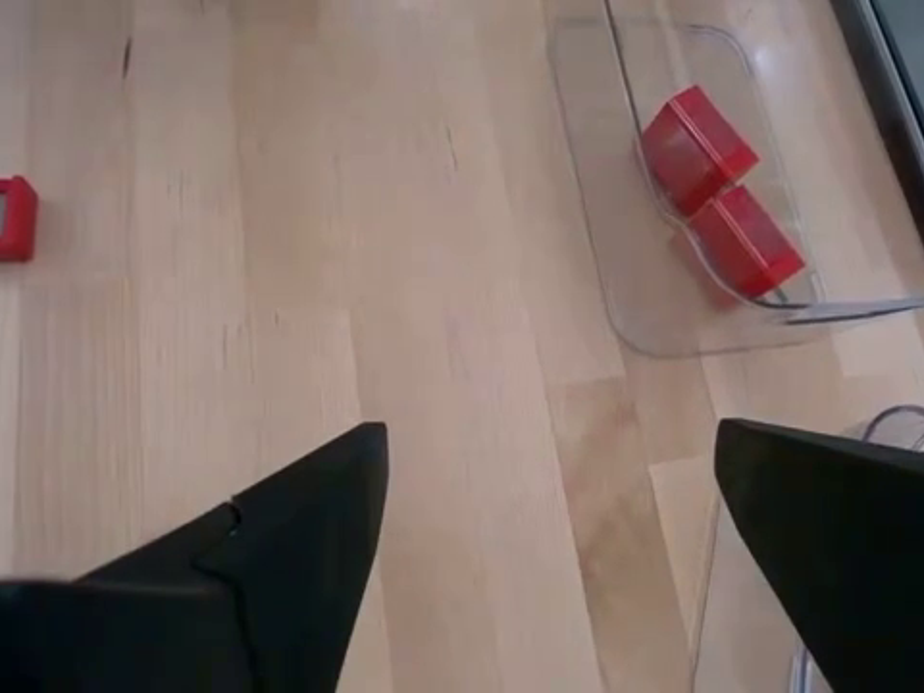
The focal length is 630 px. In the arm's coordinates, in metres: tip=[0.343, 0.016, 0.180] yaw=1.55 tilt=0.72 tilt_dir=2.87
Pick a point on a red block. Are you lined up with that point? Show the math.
Red block: pixel (699, 154)
Spot straight below the gripper: (432, 520)
Gap right in the picture: about 0.133 m
Gap up in the picture: about 0.192 m
Picture right, in the arm's axes = (cos(yaw), sin(yaw)) = (cos(1.55), sin(1.55)) = (0.021, 1.000)
Picture up, in the arm's axes = (-sin(yaw), cos(yaw)) = (-1.000, 0.021)
Move = gap right * picture right + gap up * picture up = 0.133 * (0.021, 1.000) + 0.192 * (-1.000, 0.021) = (-0.189, 0.137) m
New position = tip + move = (0.343, 0.016) + (-0.189, 0.137) = (0.154, 0.153) m
Distance to move = sqrt((-0.189)^2 + 0.137^2) = 0.233 m
Lined up (within 0.02 m)? 0.233 >= 0.02, so no
